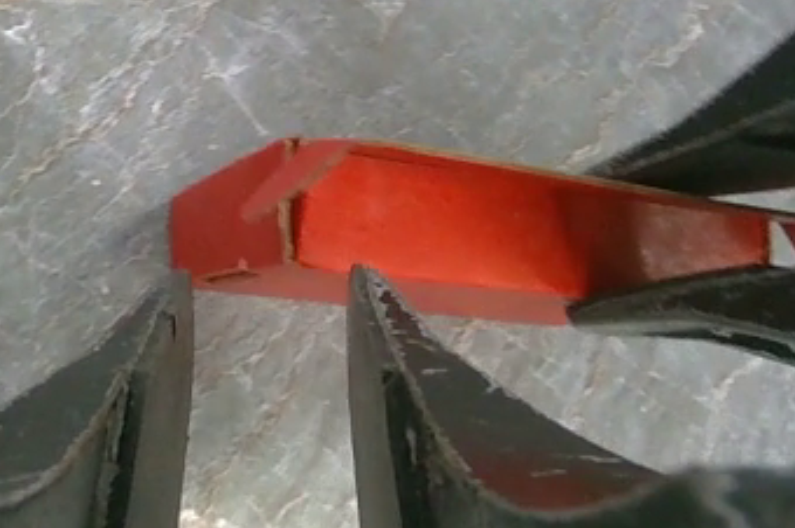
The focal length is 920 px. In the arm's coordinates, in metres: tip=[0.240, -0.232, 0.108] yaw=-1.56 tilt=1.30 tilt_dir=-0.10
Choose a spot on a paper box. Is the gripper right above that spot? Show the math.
Paper box: at (454, 227)
Spot straight below the gripper: (133, 397)
Offset right in the picture ≈ 0.047 m
Offset up in the picture ≈ 0.023 m
Picture right, in the arm's axes = (cos(yaw), sin(yaw)) = (cos(-1.56), sin(-1.56)) = (0.011, -1.000)
Picture up, in the arm's axes = (-sin(yaw), cos(yaw)) = (1.000, 0.011)
Move = offset right × picture right + offset up × picture up = 0.047 × (0.011, -1.000) + 0.023 × (1.000, 0.011) = (0.024, -0.047) m
New position = tip + move = (0.240, -0.232) + (0.024, -0.047) = (0.264, -0.279) m
Length of the move = √(0.024² + (-0.047)²) = 0.053 m
Lined up (within 0.02 m)? 0.053 ≥ 0.02, so no
